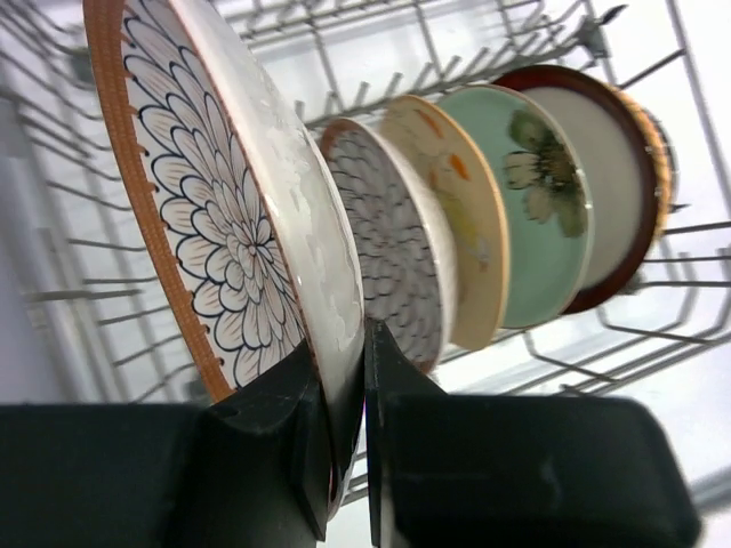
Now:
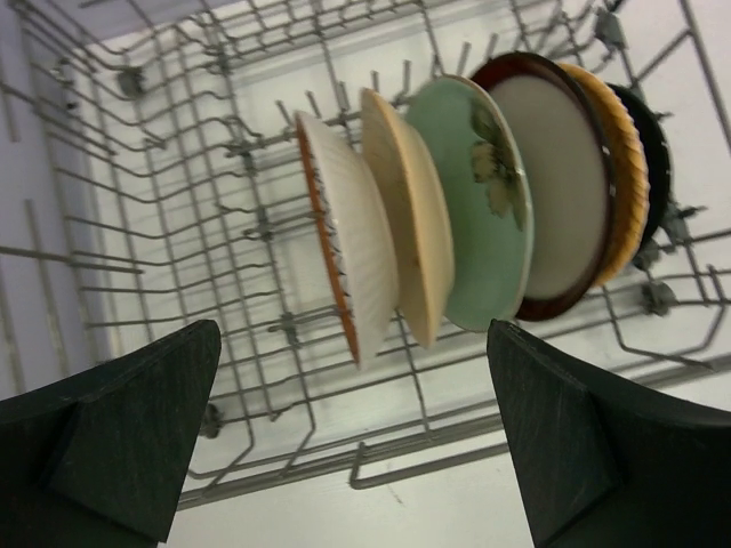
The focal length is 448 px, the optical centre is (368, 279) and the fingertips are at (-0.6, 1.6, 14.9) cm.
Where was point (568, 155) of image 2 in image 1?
[601, 163]
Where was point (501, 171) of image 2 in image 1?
[546, 181]
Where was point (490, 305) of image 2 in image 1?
[530, 305]
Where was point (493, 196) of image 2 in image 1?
[533, 203]
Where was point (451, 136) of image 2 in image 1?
[484, 144]
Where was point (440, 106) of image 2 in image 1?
[473, 114]
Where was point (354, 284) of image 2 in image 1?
[445, 287]
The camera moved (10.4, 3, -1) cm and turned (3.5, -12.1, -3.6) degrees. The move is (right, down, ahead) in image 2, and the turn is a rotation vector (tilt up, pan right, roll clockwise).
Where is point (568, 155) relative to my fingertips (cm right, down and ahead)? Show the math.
Match in image 1: (601, 163)
Lens distortion: small
Corrected for the turn = (601, 163) rotated by (-3.5, 12.1, 3.6) degrees = (741, 197)
Disparity in x = 741 - 568 = 173 px
Pixels from centre = 741 - 368 = 373 px
Depth = (focal length * move right - pixels from centre * move ahead) / disparity = (448 * 10.4 - 373 * (-1)) / 173 = (4659.2 - (-373)) / 173 = 5032.2 / 173 = 29.1 cm
Right of the camera = (x - centre x) * depth / focal length = (568 - 368) * 29.1 / 448 = 13.0 cm
Down from the camera = (y - centre y) * depth / focal length = (155 - 279) * 29.1 / 448 = -8.1 cm
Offset = (right, down, depth) - fingertips = (13.0, -8.1, 29.1) - (-0.6, 1.6, 14.9) = (13.6, -9.7, 14.2) cm
Is that point where the fingertips would close? no
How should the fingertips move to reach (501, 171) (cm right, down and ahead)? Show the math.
Match in image 1: (546, 181)
Lens distortion: small
Corrected for the turn = (546, 181) rotated by (-3.5, 12.1, 3.6) degrees = (670, 215)
Disparity in x = 670 - 501 = 169 px
Pixels from centre = 670 - 368 = 302 px
Depth = (focal length * move right - pixels from centre * move ahead) / disparity = (448 * 10.4 - 302 * (-1)) / 169 = (4659.2 - (-302)) / 169 = 4961.2 / 169 = 29.4 cm
Right of the camera = (x - centre x) * depth / focal length = (501 - 368) * 29.4 / 448 = 8.7 cm
Down from the camera = (y - centre y) * depth / focal length = (171 - 279) * 29.4 / 448 = -7.1 cm
Offset = (right, down, depth) - fingertips = (8.7, -7.1, 29.4) - (-0.6, 1.6, 14.9) = (9.3, -8.7, 14.5) cm
Is that point where the fingertips would close? no
